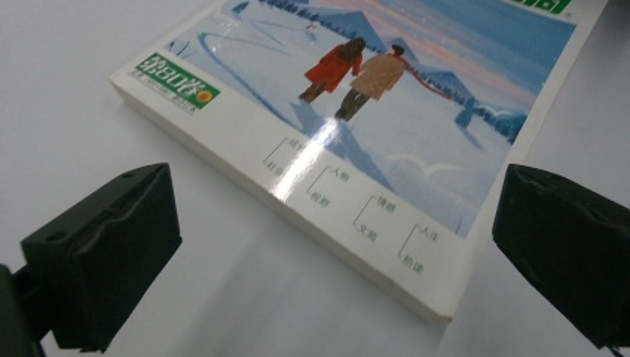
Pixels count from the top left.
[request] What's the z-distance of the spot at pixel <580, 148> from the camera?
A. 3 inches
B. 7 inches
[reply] B.
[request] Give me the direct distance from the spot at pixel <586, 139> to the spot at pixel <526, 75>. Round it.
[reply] 2 inches
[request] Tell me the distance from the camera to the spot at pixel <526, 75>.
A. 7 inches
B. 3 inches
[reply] A.
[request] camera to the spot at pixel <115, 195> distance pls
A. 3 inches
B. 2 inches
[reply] A.
